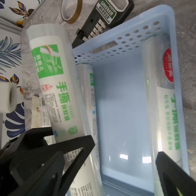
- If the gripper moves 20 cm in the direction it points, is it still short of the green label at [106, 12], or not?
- Yes.
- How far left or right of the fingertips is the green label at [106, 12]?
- 0.015 m left.
